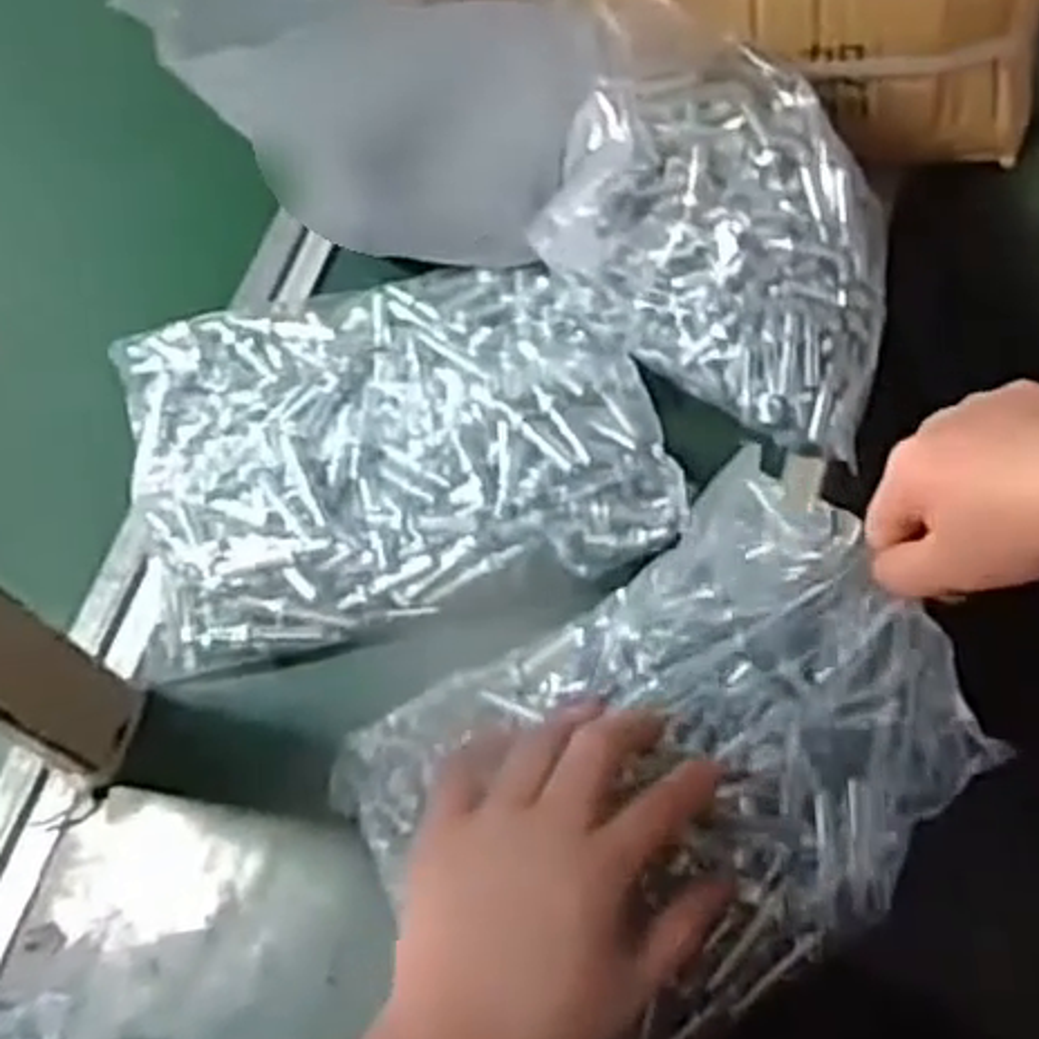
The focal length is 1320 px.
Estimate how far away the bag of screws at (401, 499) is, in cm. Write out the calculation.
Opposite edges: (133, 510), (656, 408)
Real size: about 25.4 cm
Size in the image = sqrt((656 - 133)^2 + (510 - 408)^2) = 533 px
Depth = focal length * real size / size in the image = 1320 * 25.4 / 533 = 62.9 cm
